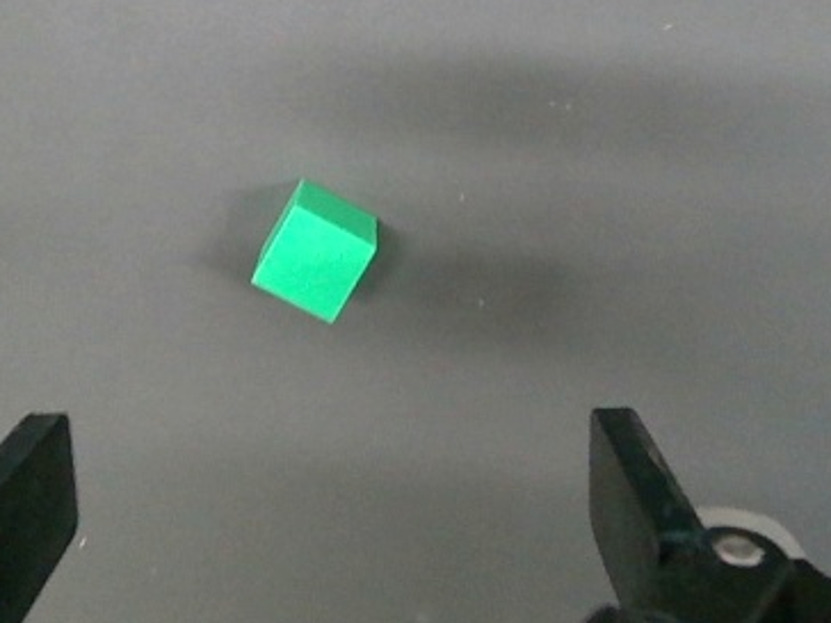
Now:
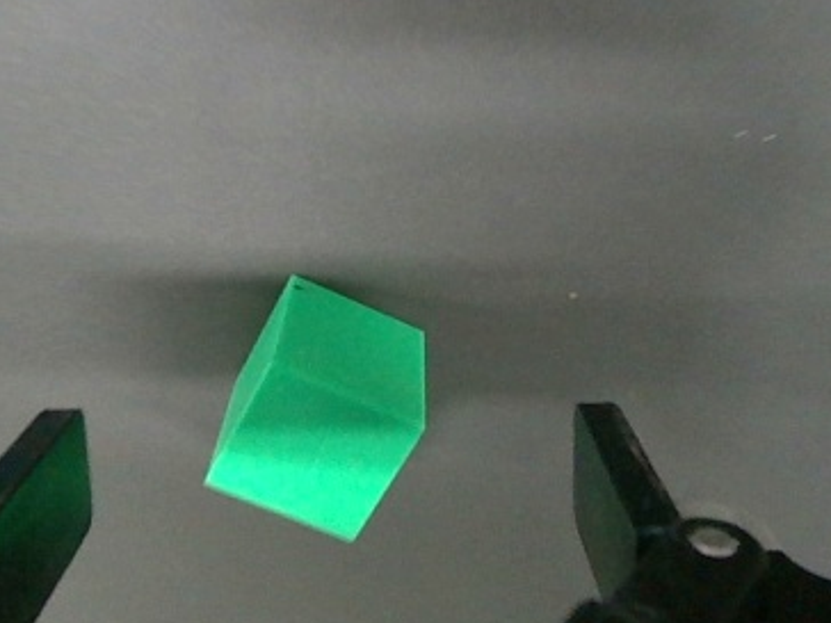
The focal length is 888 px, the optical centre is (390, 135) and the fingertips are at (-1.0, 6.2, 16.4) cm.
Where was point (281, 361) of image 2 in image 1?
[296, 208]
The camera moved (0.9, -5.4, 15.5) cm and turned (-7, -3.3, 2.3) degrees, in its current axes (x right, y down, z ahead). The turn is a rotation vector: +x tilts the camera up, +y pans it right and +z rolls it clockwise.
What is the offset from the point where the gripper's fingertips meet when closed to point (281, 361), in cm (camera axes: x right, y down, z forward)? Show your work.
In image 1: (296, 208)
Lens distortion: small
Corrected for the turn = (296, 208) rotated by (7, 3.3, -2.3) degrees = (349, 102)
Disparity in y = 102 - 361 = -259 px
Pixels from centre = 102 - 135 = -33 px
Depth = (focal length × move down - pixels from centre × move ahead) / disparity = (888 × (-5.4) - (-33) × 15.5) / (-259) = (-4795.2 - (-511.5)) / (-259) = -4283.7 / (-259) = 16.5 cm
Right of the camera = (x - centre x) × depth / focal length = (281 - 390) × 16.5 / 888 = -2.0 cm
Down from the camera = (y - centre y) × depth / focal length = (361 - 135) × 16.5 / 888 = 4.2 cm
From the fingertips = (right, down, depth) - fingertips = (-2.0, 4.2, 16.5) - (-1.0, 6.2, 16.4) = (-1.0, -2.0, 0.1) cm
Between the fingers? no
